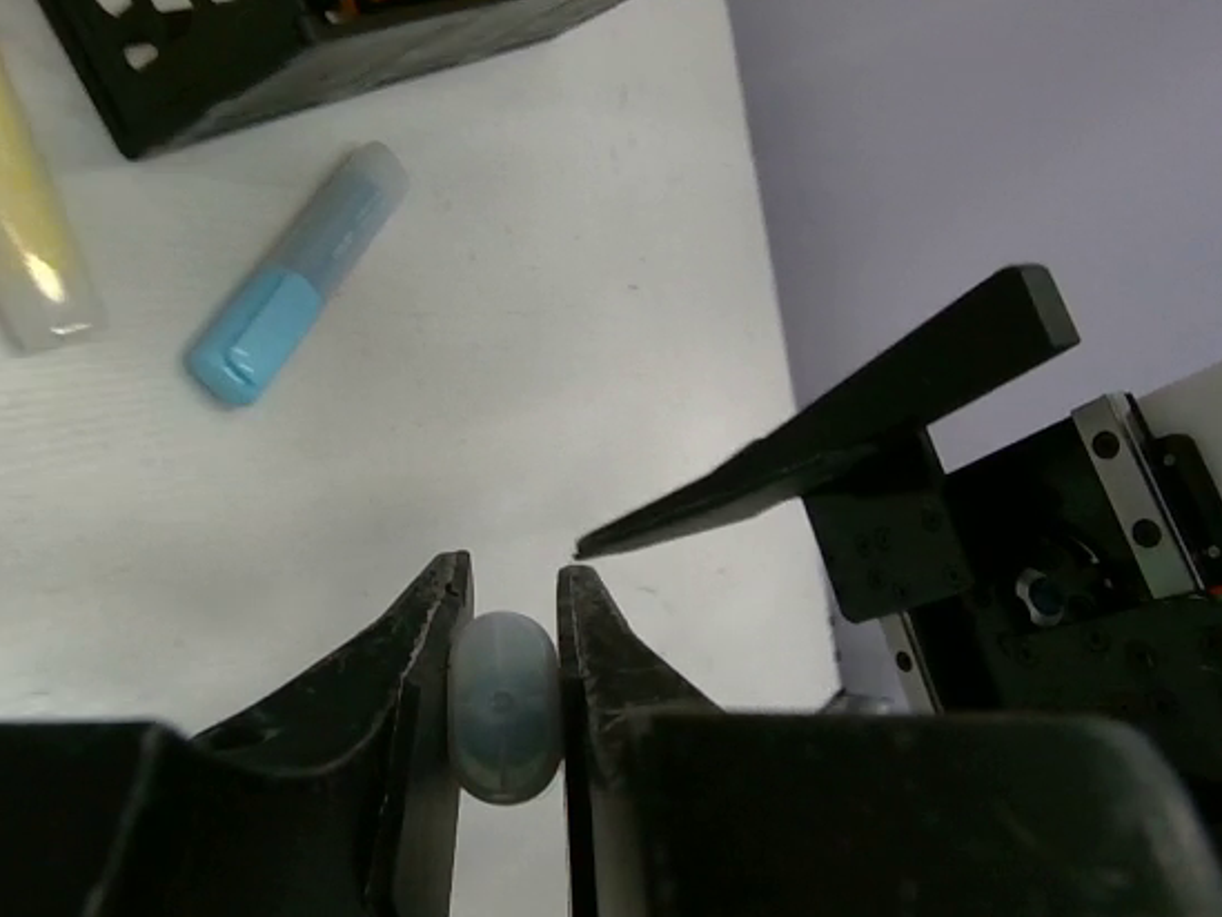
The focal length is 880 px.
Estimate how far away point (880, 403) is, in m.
0.202
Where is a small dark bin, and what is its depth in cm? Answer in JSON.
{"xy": [225, 50], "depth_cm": 21.5}
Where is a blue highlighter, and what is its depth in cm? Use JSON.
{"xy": [241, 352], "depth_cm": 26.2}
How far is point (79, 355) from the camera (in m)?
0.242
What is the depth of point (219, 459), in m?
0.272
